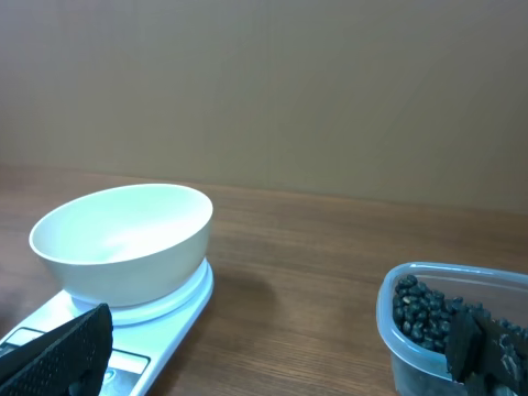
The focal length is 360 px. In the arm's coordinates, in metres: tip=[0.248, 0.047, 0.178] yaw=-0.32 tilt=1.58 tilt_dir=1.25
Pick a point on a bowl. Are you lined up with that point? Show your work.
Bowl: at (119, 242)
Spot straight below the gripper: below the image
Gap right in the image ~ -0.191 m
Gap up in the image ~ 0.273 m
Image right, in the arm's axes = (cos(yaw), sin(yaw)) = (cos(-0.32), sin(-0.32)) = (0.949, -0.315)
Image up, in the arm's axes = (-sin(yaw), cos(yaw)) = (0.315, 0.949)
Move = gap right * image right + gap up * image up = -0.191 * (0.949, -0.315) + 0.273 * (0.315, 0.949) = (-0.095, 0.319) m
Goal = tip + move = (0.248, 0.047) + (-0.095, 0.319) = (0.153, 0.366) m
Distance to move = sqrt((-0.095)**2 + 0.319**2) = 0.333 m
Lined up (within 0.02 m)? 0.333 >= 0.02, so no
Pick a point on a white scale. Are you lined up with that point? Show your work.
White scale: at (151, 323)
Spot straight below the gripper: below the image
Gap right in the image ~ -0.124 m
Gap up in the image ~ 0.175 m
Image right, in the arm's axes = (cos(yaw), sin(yaw)) = (cos(-0.32), sin(-0.32)) = (0.949, -0.315)
Image up, in the arm's axes = (-sin(yaw), cos(yaw)) = (0.315, 0.949)
Move = gap right * image right + gap up * image up = -0.124 * (0.949, -0.315) + 0.175 * (0.315, 0.949) = (-0.063, 0.205) m
Goal = tip + move = (0.248, 0.047) + (-0.063, 0.205) = (0.185, 0.252) m
Distance to move = sqrt((-0.063)**2 + 0.205**2) = 0.214 m
Lined up (within 0.02 m)? 0.214 >= 0.02, so no
